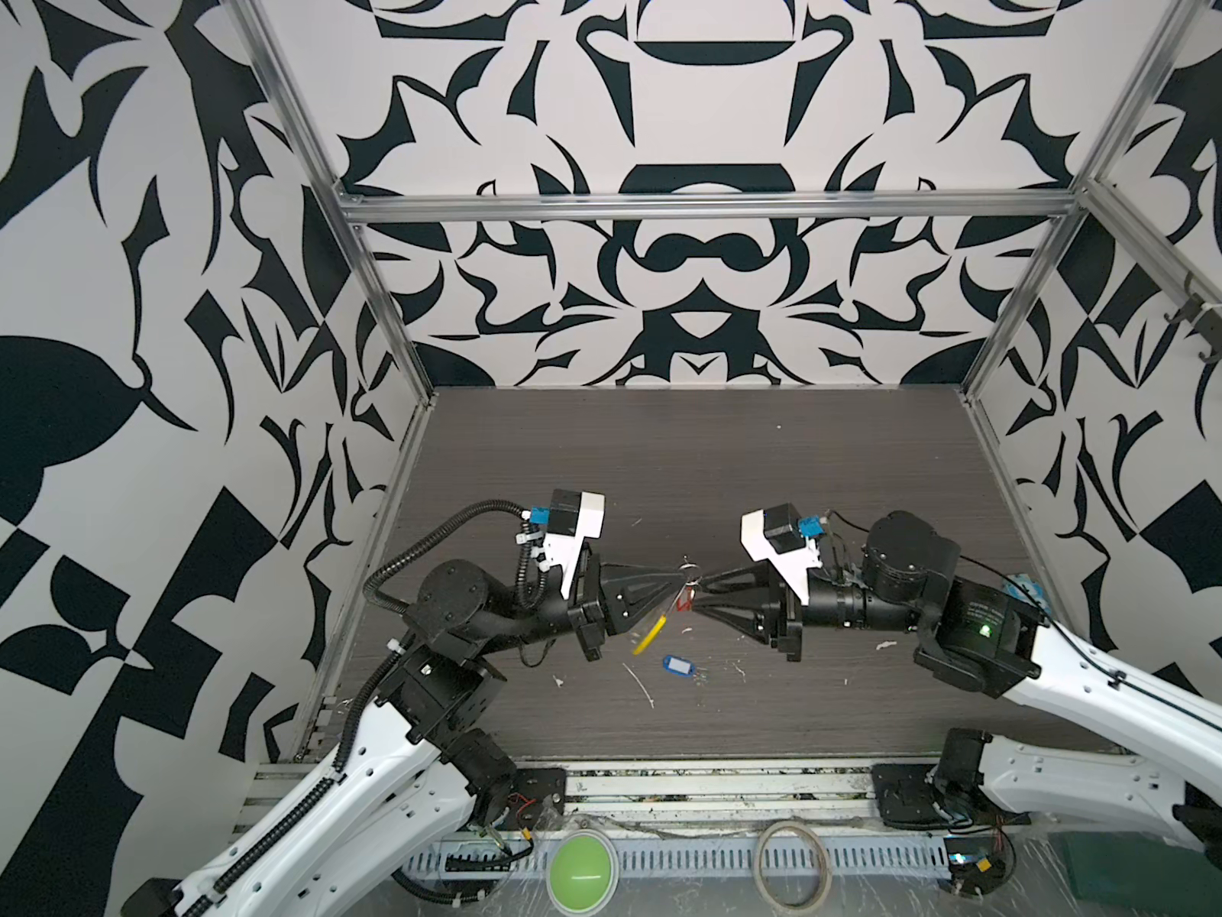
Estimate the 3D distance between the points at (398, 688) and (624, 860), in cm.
40.7
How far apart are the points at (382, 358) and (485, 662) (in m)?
0.80
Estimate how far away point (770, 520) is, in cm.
48.0
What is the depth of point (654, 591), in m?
0.55
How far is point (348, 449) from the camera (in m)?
1.00
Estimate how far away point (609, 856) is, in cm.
69.4
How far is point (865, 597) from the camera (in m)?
0.51
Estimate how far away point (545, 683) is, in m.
0.85
